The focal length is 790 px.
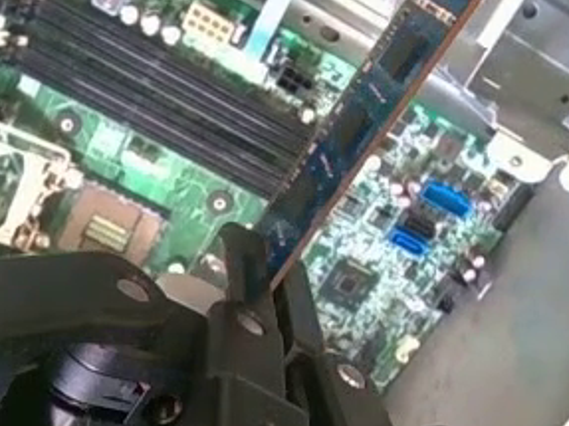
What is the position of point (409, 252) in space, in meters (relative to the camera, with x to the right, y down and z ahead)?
(0.056, 0.019, 0.361)

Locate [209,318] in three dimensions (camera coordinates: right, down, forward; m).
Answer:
(-0.012, 0.017, 0.122)

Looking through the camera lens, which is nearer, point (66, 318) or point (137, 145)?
point (66, 318)

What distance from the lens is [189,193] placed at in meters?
0.353

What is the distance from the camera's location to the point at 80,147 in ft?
1.131

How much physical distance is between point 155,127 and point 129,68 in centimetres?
2.7

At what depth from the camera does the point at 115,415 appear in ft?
0.347

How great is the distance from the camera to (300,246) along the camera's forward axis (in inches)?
5.65

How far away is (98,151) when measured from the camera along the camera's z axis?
34.6 centimetres

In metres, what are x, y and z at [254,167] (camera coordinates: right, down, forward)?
(-0.013, -0.019, 0.343)

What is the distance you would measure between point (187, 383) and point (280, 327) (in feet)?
0.100

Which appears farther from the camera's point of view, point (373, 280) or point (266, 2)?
point (373, 280)

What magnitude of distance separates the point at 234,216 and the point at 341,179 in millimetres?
218

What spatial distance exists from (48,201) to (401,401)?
0.191m

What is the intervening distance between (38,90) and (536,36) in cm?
21.1

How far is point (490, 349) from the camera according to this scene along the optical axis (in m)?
0.329

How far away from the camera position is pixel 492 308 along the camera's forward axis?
1.129ft

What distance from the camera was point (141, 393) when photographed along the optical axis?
10.6 cm

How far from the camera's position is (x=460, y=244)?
36.3 centimetres

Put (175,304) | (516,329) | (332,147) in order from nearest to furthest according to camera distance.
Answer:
1. (175,304)
2. (332,147)
3. (516,329)

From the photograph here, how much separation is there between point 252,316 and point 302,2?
0.761 ft

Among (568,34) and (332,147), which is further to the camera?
(568,34)

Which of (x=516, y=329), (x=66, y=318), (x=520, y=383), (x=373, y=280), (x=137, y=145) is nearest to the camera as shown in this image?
(x=66, y=318)
